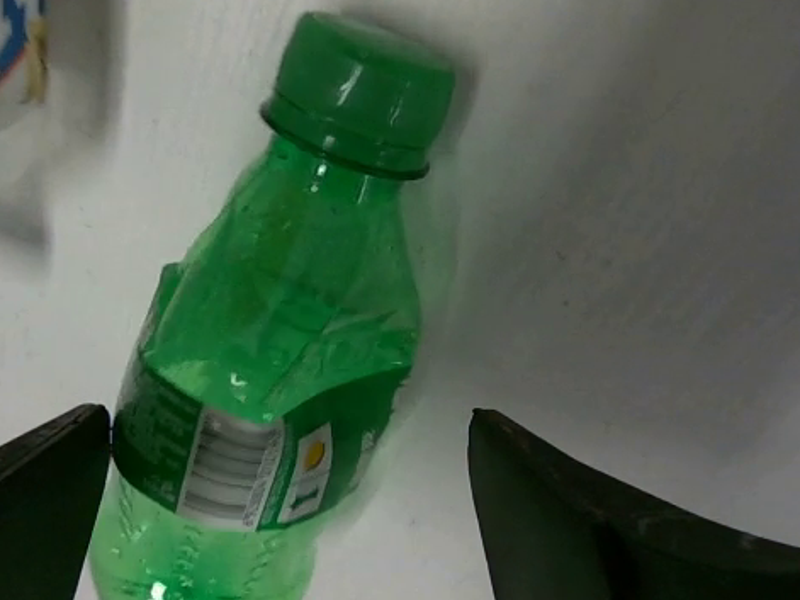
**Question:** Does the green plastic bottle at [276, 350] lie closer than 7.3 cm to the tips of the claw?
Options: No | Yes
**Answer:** Yes

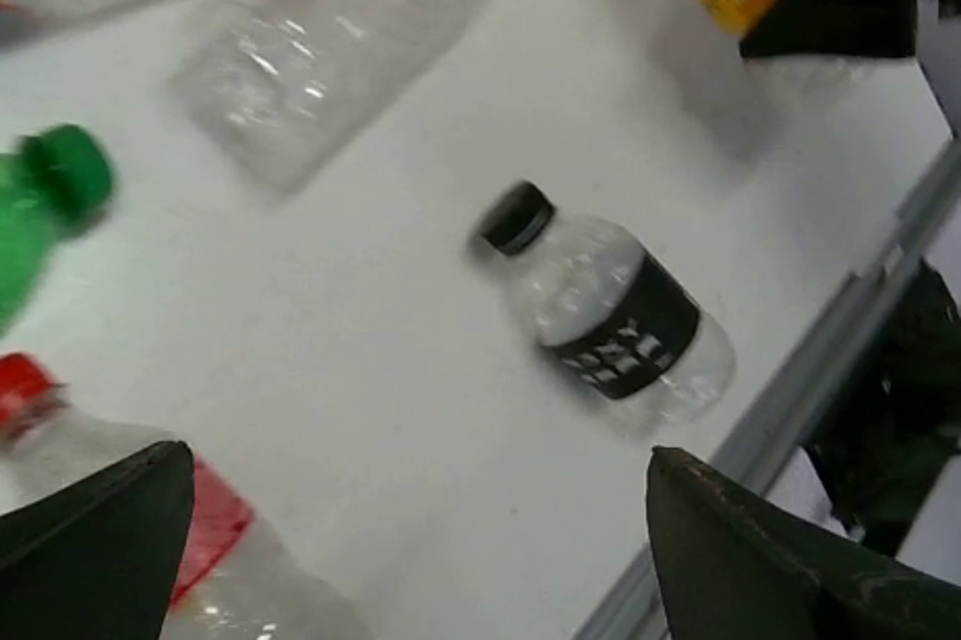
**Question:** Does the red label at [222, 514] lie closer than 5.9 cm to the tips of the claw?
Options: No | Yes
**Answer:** No

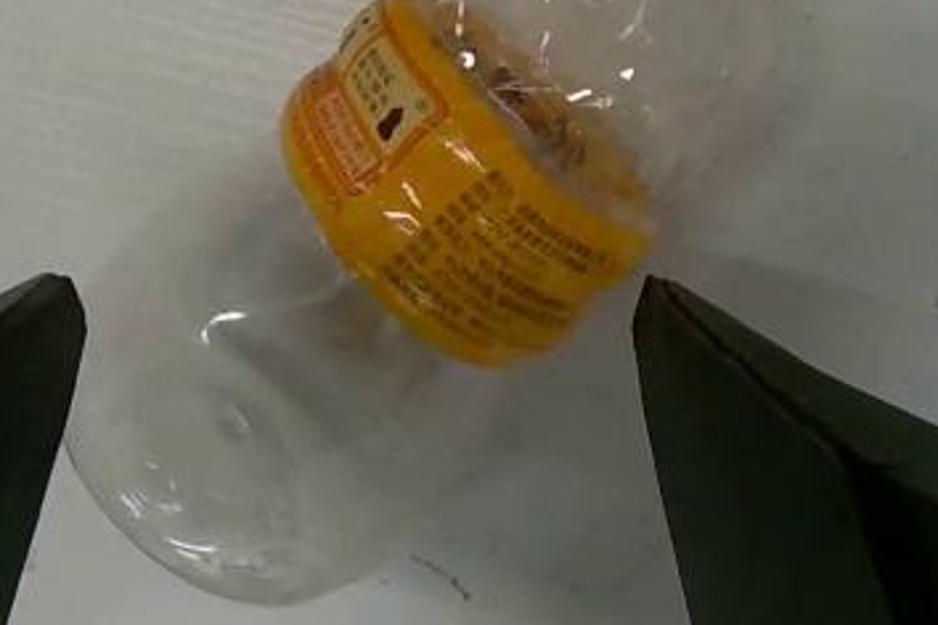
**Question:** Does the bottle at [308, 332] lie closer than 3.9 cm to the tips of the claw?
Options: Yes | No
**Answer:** No

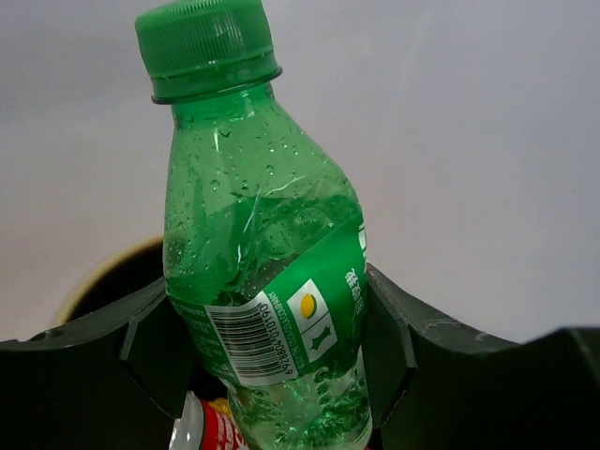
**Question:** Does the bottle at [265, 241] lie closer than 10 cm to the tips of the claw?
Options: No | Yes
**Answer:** Yes

